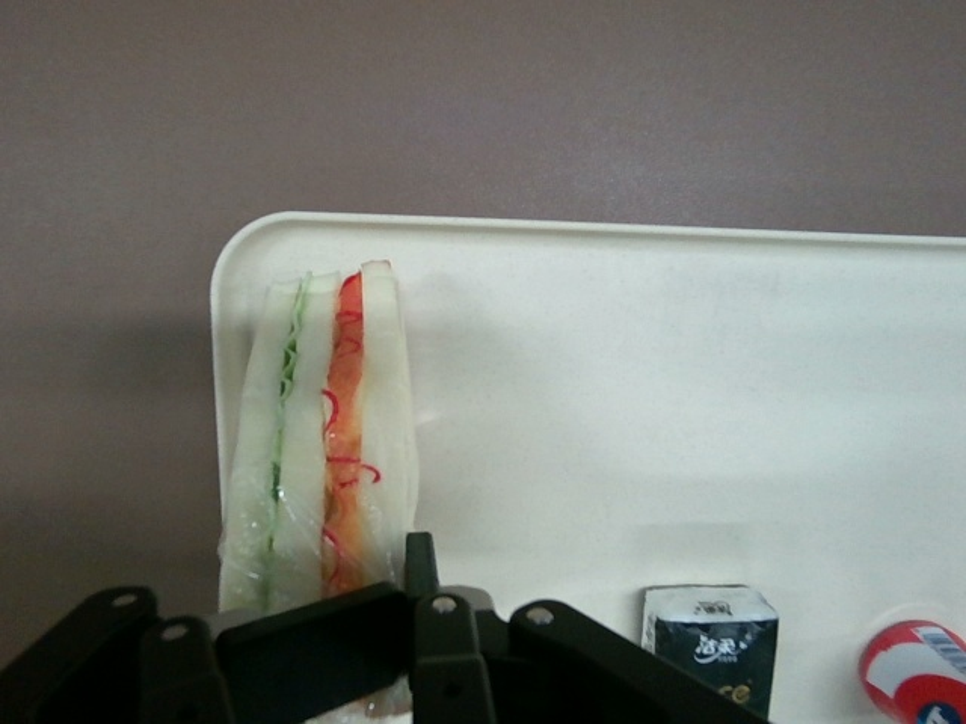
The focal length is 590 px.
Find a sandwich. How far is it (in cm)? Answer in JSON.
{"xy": [319, 438], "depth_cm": 16.1}
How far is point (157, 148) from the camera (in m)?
0.23
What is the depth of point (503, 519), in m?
0.26
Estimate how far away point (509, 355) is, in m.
0.25
